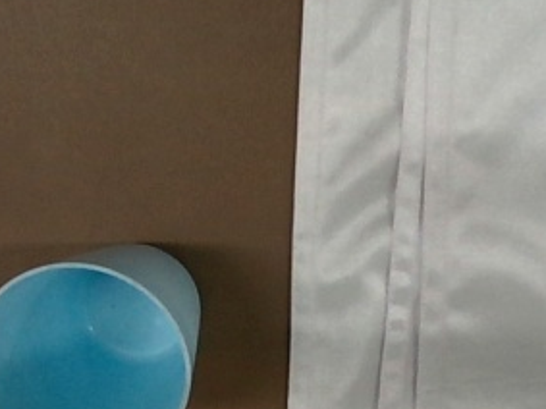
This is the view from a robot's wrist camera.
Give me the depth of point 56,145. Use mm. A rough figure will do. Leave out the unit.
329
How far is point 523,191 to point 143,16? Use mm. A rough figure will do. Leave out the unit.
176
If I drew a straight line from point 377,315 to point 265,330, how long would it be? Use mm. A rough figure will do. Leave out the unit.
51
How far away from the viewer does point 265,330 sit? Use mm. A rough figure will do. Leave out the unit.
335
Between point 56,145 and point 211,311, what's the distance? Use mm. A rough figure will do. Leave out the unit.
97
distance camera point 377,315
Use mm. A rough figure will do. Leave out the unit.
328
